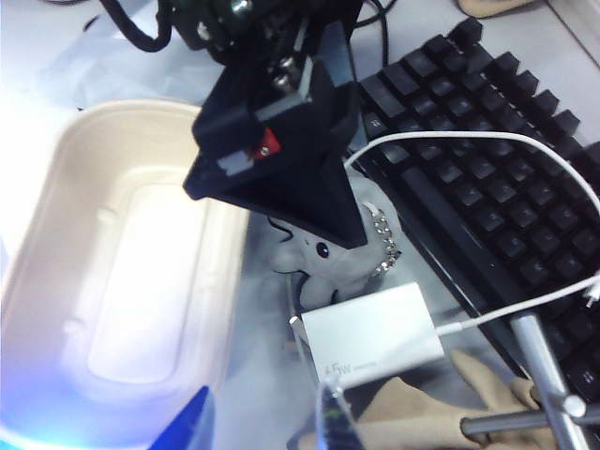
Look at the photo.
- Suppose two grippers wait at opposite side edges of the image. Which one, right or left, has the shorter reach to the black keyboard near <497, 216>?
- right
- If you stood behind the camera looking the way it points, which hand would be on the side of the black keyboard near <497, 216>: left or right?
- right
